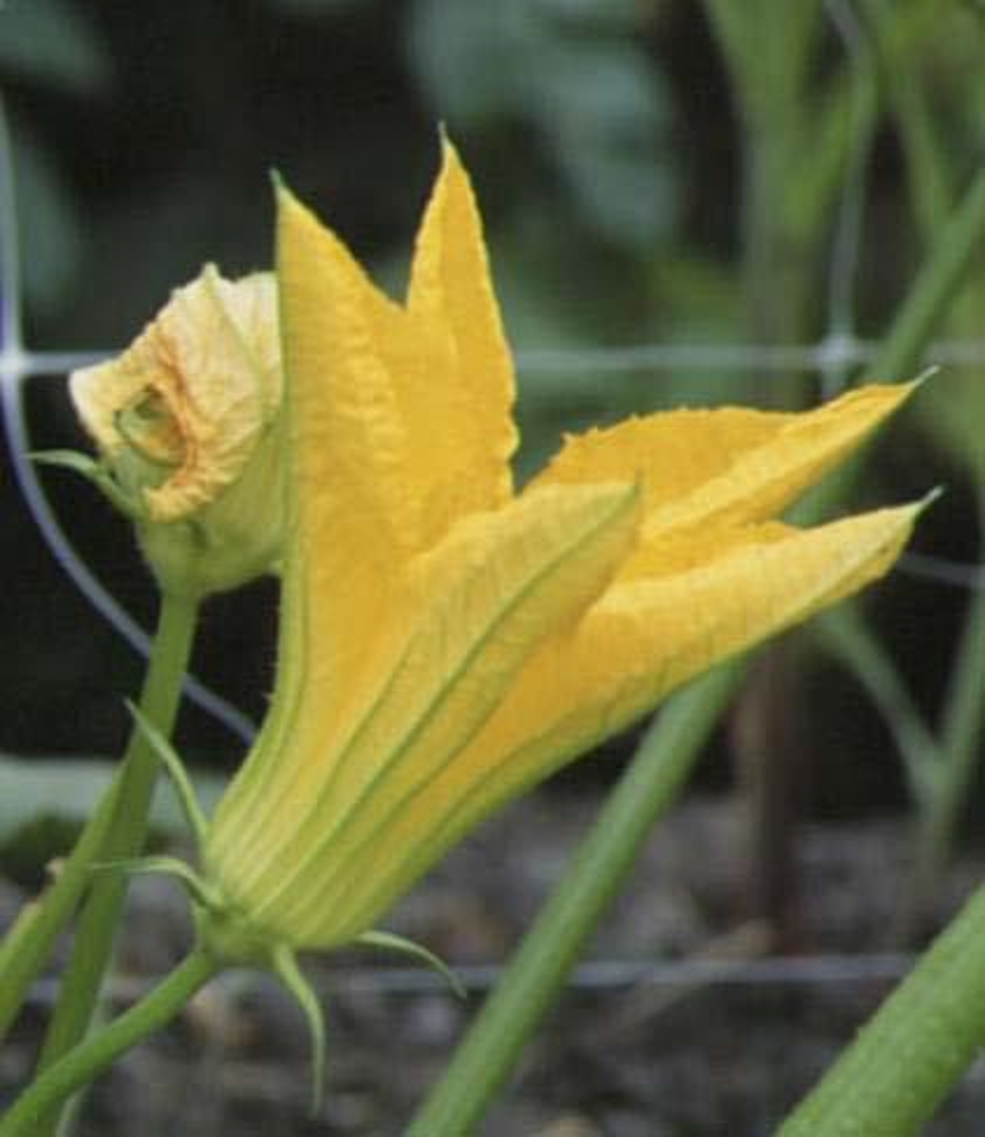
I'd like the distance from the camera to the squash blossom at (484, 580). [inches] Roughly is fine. 30 inches
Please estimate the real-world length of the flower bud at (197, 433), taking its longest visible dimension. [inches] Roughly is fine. 2 inches
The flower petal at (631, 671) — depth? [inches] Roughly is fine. 30 inches
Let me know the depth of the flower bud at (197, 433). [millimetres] 811 millimetres
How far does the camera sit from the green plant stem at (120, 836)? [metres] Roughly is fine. 0.84 metres
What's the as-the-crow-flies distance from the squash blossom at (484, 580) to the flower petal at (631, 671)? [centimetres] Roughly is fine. 3 centimetres
